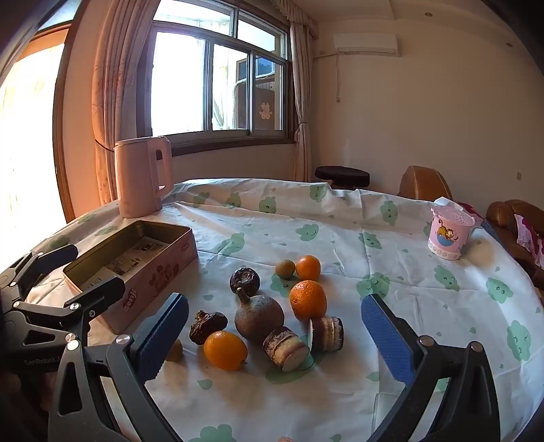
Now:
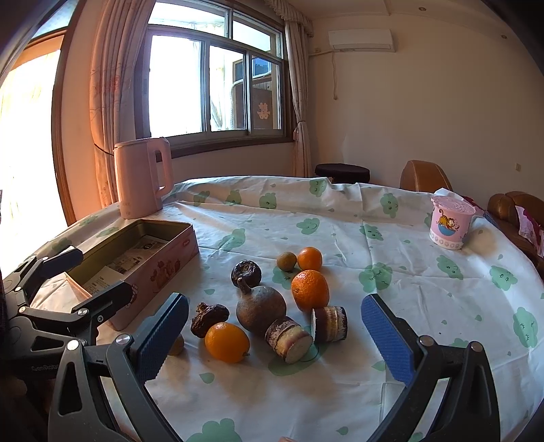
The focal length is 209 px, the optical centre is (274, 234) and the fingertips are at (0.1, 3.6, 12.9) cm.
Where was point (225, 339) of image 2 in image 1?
[224, 347]
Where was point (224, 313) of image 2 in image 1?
[222, 322]
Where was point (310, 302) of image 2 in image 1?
[307, 312]
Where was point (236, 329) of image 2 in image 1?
[234, 338]
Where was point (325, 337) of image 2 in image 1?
[322, 347]
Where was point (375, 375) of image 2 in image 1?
[369, 385]
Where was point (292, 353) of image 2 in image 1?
[289, 363]
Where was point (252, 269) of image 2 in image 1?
[251, 276]
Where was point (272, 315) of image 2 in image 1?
[270, 325]
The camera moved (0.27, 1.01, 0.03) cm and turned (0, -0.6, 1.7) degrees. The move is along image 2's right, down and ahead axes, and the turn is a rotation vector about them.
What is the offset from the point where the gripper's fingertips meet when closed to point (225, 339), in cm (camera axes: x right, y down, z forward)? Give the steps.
Same point in image 1: (224, 347)
Lens distortion: too large to triangulate
Depth ≈ 15.3 cm
Right of the camera ≈ -4.0 cm
Down from the camera ≈ 8.6 cm
Offset = (right, down, depth) - fingertips = (-4.0, 8.6, 15.3) - (0.1, 3.6, 12.9) = (-4.1, 5.0, 2.4) cm
Between the fingers? no
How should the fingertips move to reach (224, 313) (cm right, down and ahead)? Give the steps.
Same point in image 1: (222, 322)
Lens distortion: too large to triangulate
Depth ≈ 18.3 cm
Right of the camera ≈ -4.7 cm
Down from the camera ≈ 7.5 cm
Offset = (right, down, depth) - fingertips = (-4.7, 7.5, 18.3) - (0.1, 3.6, 12.9) = (-4.8, 3.9, 5.4) cm
Between the fingers? no
